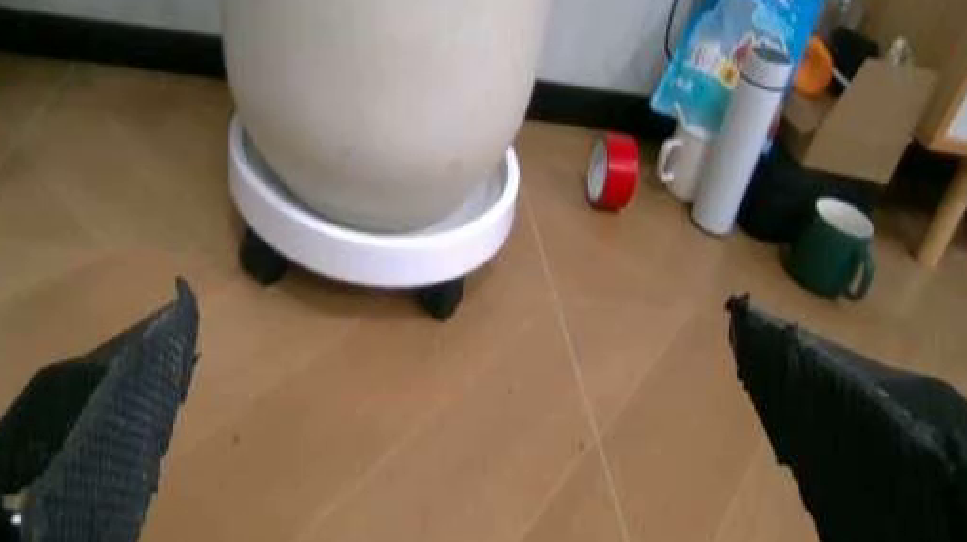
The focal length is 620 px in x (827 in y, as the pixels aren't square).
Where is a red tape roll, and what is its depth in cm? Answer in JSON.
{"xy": [611, 172], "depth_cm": 96.4}
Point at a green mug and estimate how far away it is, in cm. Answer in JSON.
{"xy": [834, 248], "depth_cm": 89.5}
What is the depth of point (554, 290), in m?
0.86
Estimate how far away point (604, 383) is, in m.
0.75
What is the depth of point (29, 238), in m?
0.78
